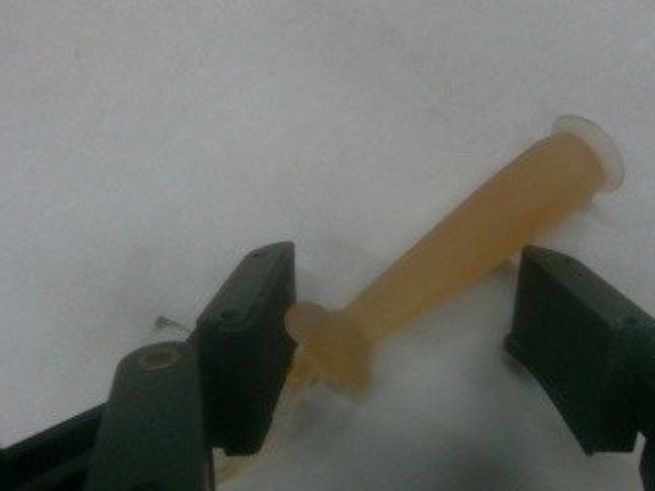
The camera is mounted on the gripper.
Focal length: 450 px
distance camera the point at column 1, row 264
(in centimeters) 12 centimeters
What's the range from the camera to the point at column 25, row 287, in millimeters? 120 millimeters
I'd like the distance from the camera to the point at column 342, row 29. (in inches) 5 inches
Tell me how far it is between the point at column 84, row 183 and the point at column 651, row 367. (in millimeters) 131 millimeters
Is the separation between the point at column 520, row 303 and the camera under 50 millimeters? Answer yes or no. no
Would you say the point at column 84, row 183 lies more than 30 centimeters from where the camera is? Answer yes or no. no
